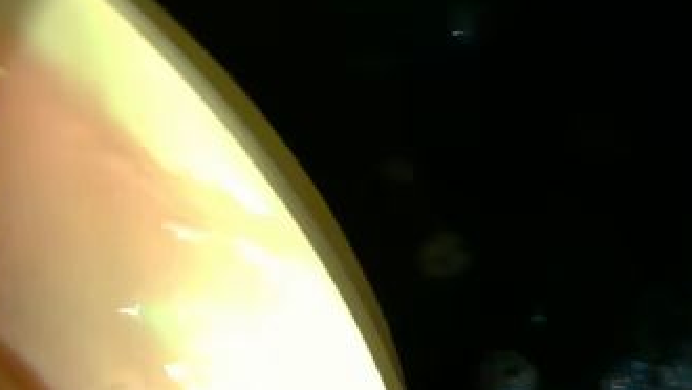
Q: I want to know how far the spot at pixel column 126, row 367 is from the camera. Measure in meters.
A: 0.108 meters
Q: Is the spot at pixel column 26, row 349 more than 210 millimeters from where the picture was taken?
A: no
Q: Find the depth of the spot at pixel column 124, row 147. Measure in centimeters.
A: 9.5 centimeters
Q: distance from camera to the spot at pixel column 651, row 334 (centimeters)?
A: 8.0 centimeters
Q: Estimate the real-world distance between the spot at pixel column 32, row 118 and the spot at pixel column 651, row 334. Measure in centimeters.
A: 8.7 centimeters
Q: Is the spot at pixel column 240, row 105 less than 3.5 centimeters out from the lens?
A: no
